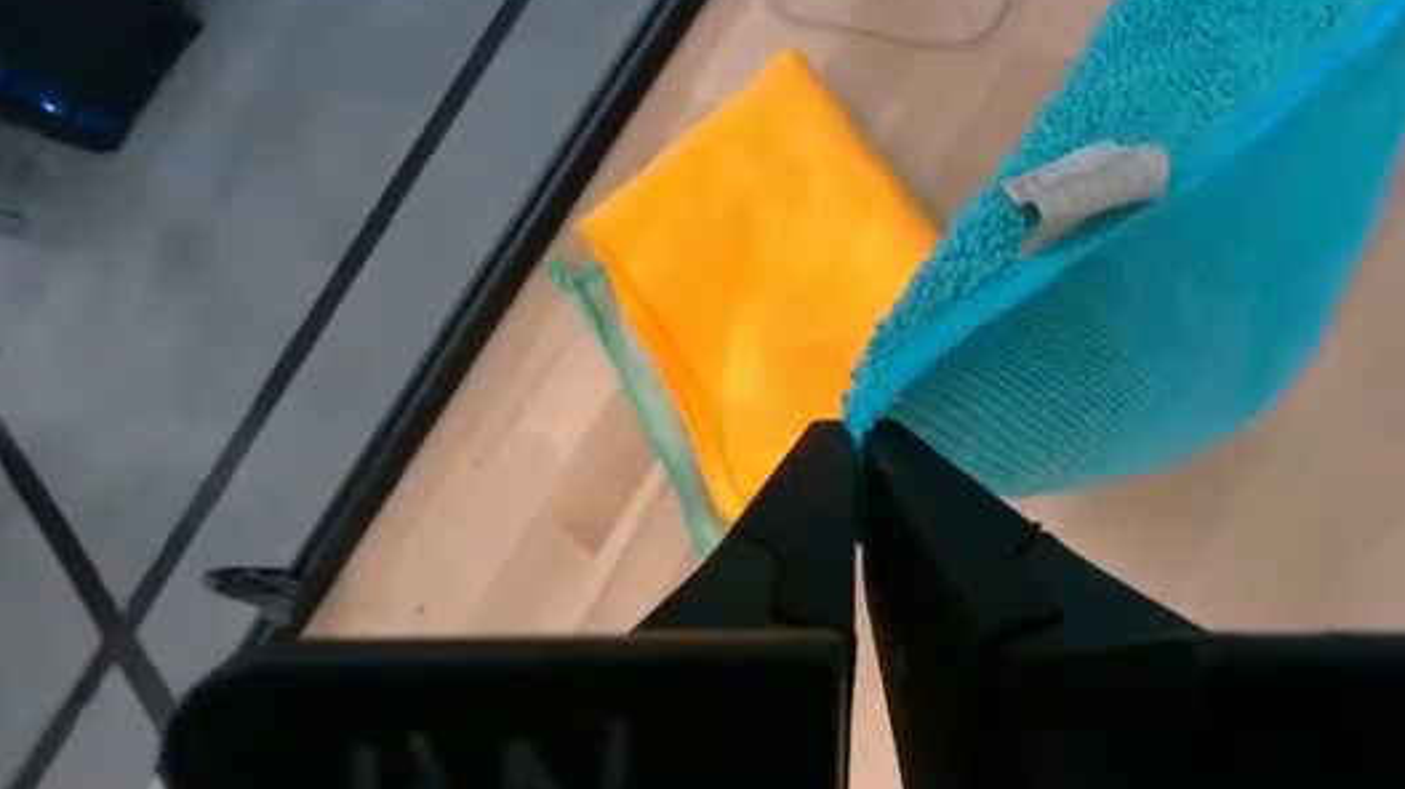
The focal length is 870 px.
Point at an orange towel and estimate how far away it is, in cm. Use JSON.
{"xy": [761, 238], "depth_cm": 42.7}
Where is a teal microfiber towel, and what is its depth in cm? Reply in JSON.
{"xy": [1081, 355], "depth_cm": 13.1}
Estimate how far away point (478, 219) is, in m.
1.795
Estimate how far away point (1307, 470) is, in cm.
33.7
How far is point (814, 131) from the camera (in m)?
0.420
